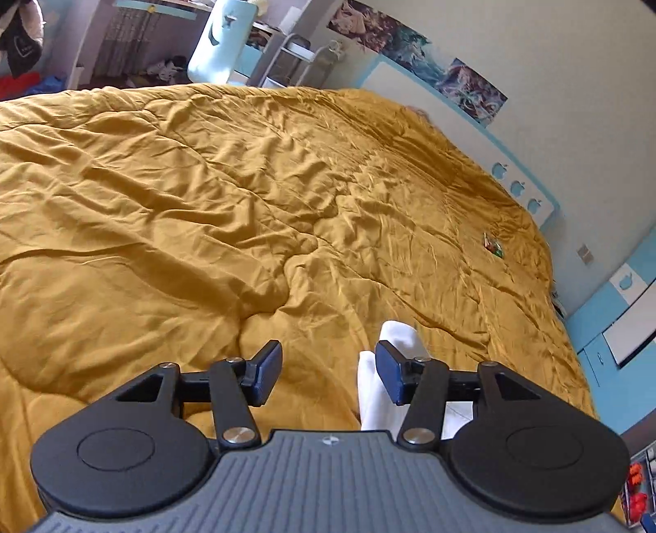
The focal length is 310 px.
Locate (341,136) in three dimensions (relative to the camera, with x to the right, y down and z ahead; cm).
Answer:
(3.8, -45.4, 93.8)

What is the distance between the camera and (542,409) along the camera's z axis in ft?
0.197

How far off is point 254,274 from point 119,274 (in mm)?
123

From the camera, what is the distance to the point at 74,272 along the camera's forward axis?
0.140 metres

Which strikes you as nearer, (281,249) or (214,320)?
(214,320)

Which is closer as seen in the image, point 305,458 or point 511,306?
point 305,458

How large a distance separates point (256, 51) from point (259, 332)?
5.873 feet

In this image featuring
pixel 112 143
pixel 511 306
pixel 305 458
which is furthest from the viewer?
pixel 511 306

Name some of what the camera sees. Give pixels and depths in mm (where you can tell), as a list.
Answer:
- light blue chair (217, 45): 859 mm
- garment (379, 394)
- quilt (246, 205): 339 mm

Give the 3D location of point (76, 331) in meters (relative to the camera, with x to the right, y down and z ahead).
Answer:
(-0.129, 0.029, 0.114)

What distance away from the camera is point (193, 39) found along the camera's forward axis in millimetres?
1707

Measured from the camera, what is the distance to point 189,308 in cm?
19.8

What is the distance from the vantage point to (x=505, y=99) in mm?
1463

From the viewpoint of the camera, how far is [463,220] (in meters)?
1.172

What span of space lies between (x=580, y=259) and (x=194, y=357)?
2517mm

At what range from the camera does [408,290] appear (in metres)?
0.437

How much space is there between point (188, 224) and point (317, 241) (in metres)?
0.170

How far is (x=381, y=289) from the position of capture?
0.397 metres
